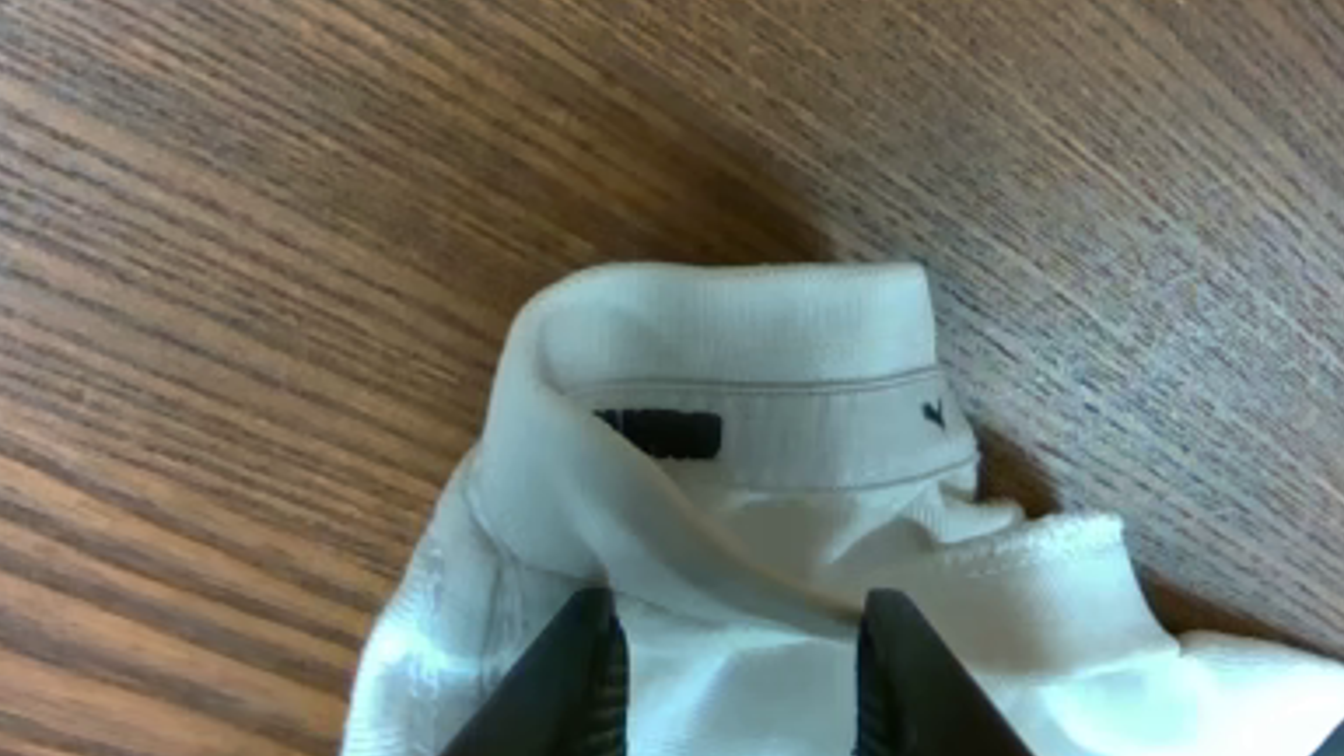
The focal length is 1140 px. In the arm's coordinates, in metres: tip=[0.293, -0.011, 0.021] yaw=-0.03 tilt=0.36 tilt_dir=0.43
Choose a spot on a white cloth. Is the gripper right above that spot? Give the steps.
White cloth: pixel (743, 540)
Where the gripper would land: (685, 540)
Offset right in the picture ≈ 0.008 m
Offset up in the picture ≈ -0.005 m
Picture right, in the arm's axes = (cos(yaw), sin(yaw)) = (cos(-0.03), sin(-0.03)) = (1.000, -0.030)
Picture up, in the arm's axes = (-sin(yaw), cos(yaw)) = (0.030, 1.000)
Move = offset right × picture right + offset up × picture up = 0.008 × (1.000, -0.030) + (-0.005) × (0.030, 1.000) = (0.008, -0.005) m
Target = tip + move = (0.293, -0.011) + (0.008, -0.005) = (0.301, -0.016) m
Distance to move = √(0.008² + (-0.005)²) = 0.009 m
Lined up (within 0.02 m)? 0.009 < 0.02, so yes
